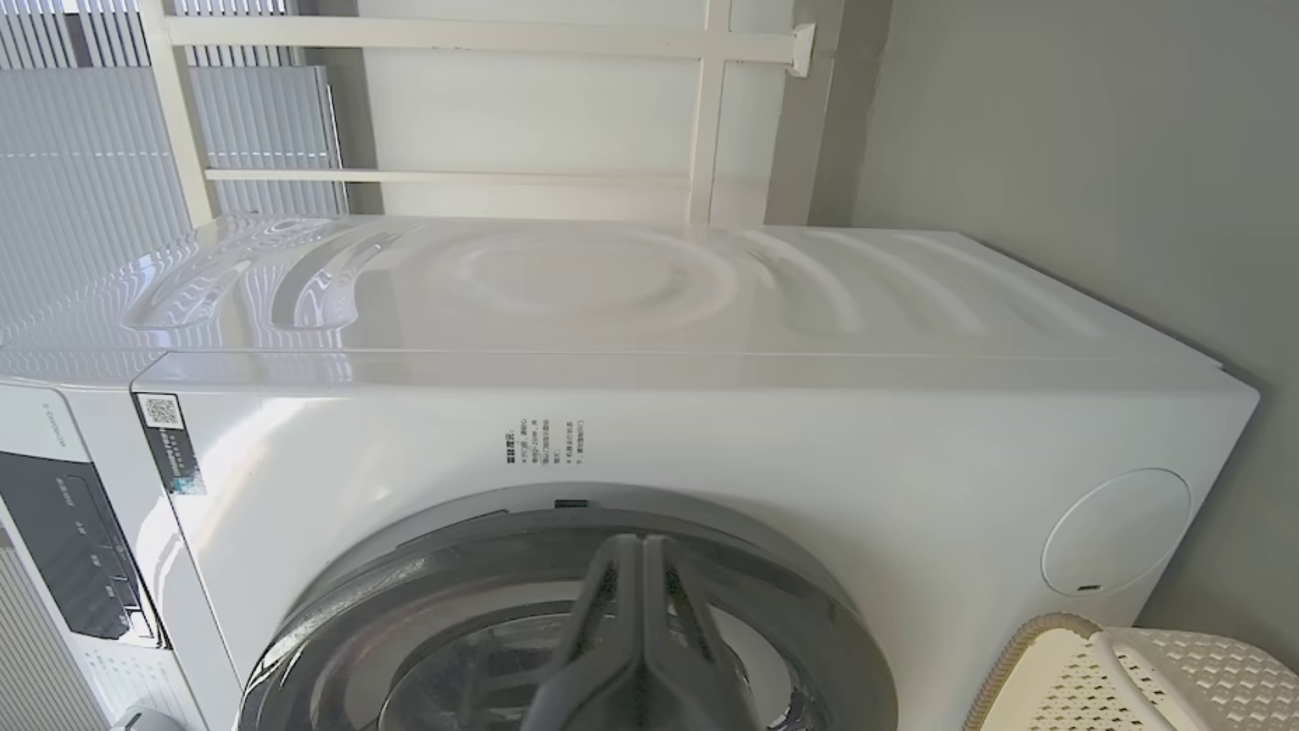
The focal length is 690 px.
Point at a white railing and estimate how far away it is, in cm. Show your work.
Location: (711, 44)
Edges: (156, 84), (721, 84)
Apparent size = 721 - 156 = 565 px
Physical size ≈ 77.4 cm
Depth = focal length · physical size / apparent size = 690 · 77.4 / 565 = 94.5 cm
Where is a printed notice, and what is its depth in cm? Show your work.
Location: (543, 443)
Edges: (504, 441), (585, 441)
Apparent size = 585 - 504 = 81 px
Physical size ≈ 4.6 cm
Depth = focal length · physical size / apparent size = 690 · 4.6 / 81 = 39.2 cm
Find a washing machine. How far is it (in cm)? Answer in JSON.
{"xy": [319, 440], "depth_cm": 38.3}
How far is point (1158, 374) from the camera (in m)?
0.42
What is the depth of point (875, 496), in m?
0.42
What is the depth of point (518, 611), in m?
0.43
